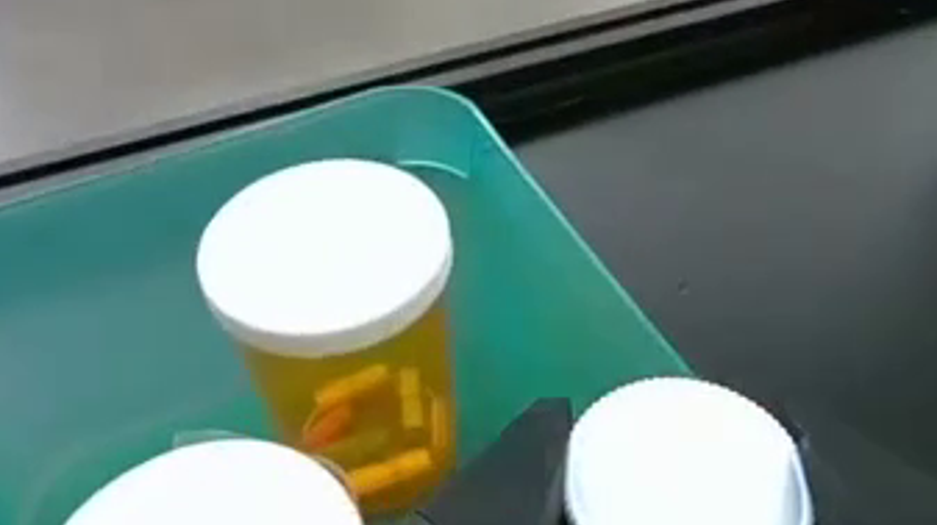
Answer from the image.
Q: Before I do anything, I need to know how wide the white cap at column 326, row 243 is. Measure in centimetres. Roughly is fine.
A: ~4 cm
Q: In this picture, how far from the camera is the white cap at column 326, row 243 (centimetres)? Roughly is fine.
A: ~16 cm
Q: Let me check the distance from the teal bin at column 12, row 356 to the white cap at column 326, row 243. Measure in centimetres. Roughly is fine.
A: ~8 cm
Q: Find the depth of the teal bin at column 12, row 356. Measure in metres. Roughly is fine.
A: ~0.18 m
